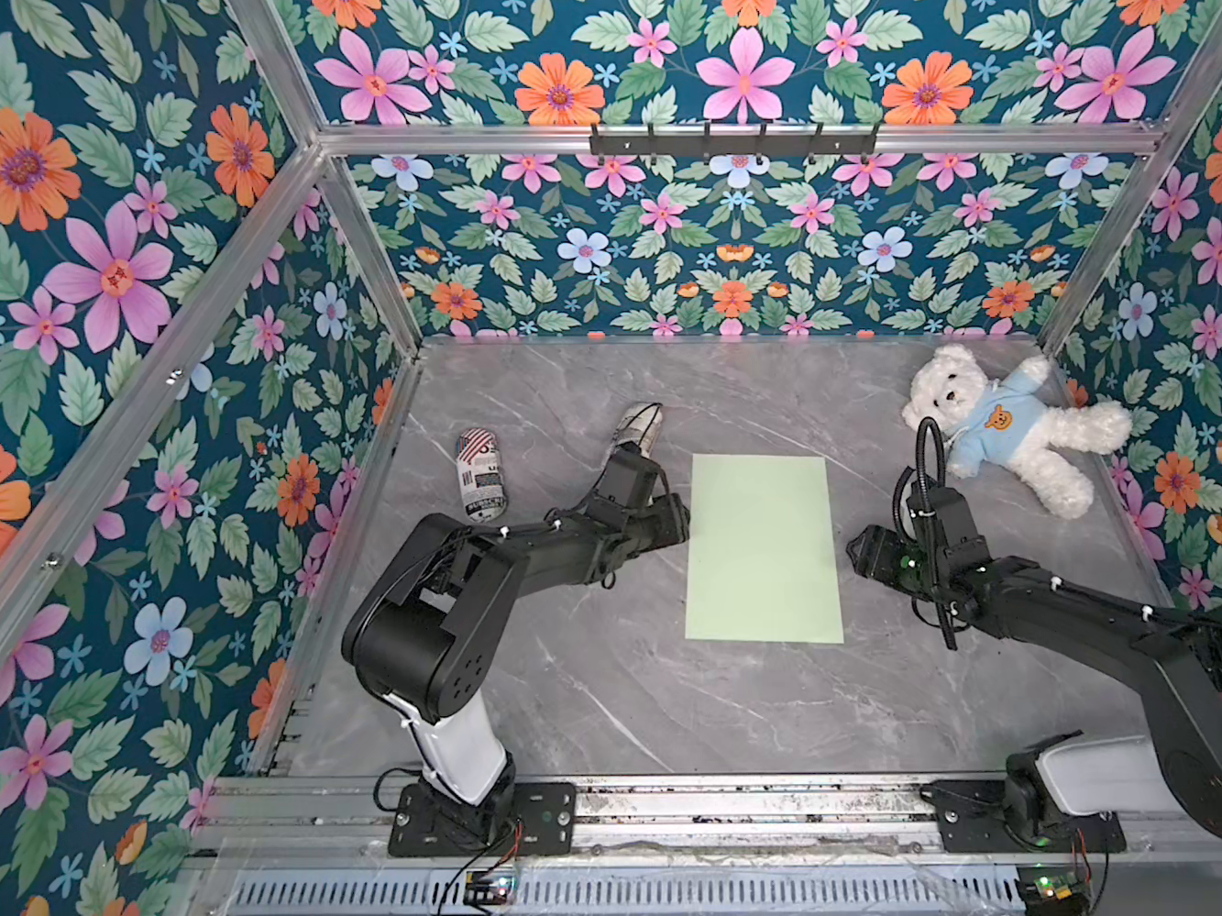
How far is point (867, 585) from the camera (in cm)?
93.2
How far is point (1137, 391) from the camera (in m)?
1.045
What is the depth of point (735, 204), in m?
1.053
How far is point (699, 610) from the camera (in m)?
0.914
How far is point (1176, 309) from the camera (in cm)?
95.5
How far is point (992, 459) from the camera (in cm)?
102.7
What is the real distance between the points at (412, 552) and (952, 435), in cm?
81.7
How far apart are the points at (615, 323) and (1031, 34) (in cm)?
76.6
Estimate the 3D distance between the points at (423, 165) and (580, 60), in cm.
29.2
